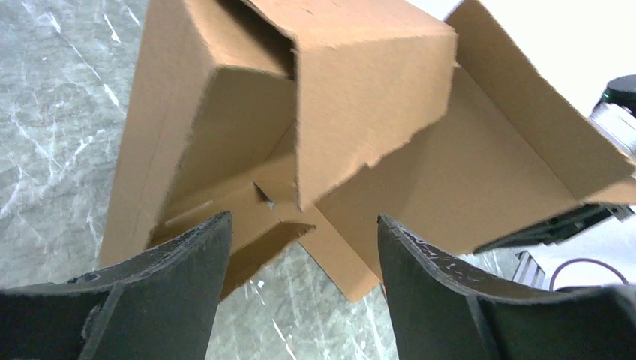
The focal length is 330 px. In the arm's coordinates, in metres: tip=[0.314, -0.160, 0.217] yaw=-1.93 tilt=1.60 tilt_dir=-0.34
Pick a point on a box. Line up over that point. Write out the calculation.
Box: pixel (334, 106)
Going straight down, the gripper lands at: (303, 219)
Error right in the image ≈ -0.016 m, ignoring height (the point only appears right of the landing spot because of the viewpoint)
Error up in the image ≈ 0.016 m
Image right, in the arm's axes = (cos(yaw), sin(yaw)) = (cos(-1.93), sin(-1.93)) = (-0.352, -0.936)
Image up, in the arm's axes = (-sin(yaw), cos(yaw)) = (0.936, -0.352)
Move = error right * image right + error up * image up = -0.016 * (-0.352, -0.936) + 0.016 * (0.936, -0.352) = (0.021, 0.009) m
Target = tip + move = (0.314, -0.160) + (0.021, 0.009) = (0.335, -0.151) m
Distance to move = sqrt(0.021^2 + 0.009^2) = 0.023 m
Already lined up (within 0.02 m)? 0.023 >= 0.02, so no
